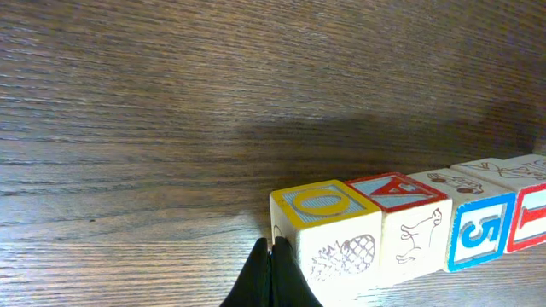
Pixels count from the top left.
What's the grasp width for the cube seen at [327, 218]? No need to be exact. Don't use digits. Three centimetres.
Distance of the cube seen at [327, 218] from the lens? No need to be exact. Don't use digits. Nine centimetres.
